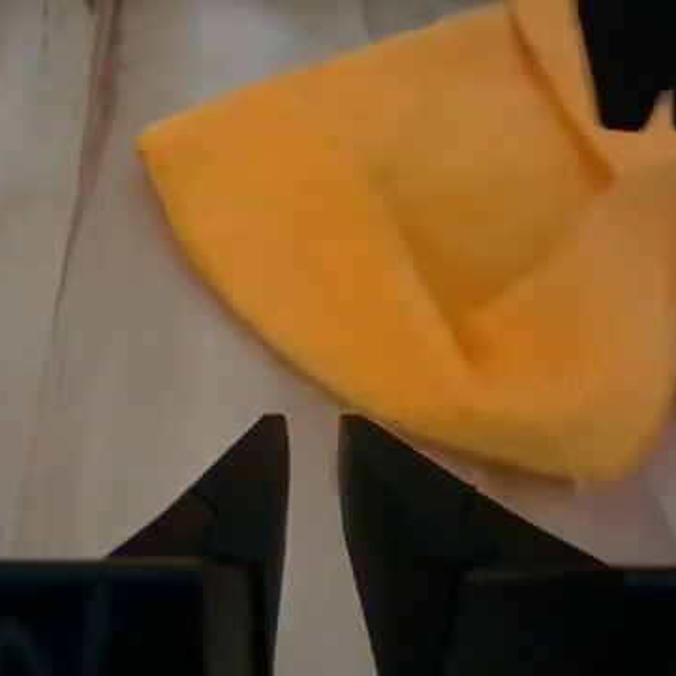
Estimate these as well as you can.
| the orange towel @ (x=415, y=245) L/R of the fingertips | right |
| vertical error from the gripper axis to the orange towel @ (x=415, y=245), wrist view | 1.5 cm up |
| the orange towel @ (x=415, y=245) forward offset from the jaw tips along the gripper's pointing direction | 11.5 cm |
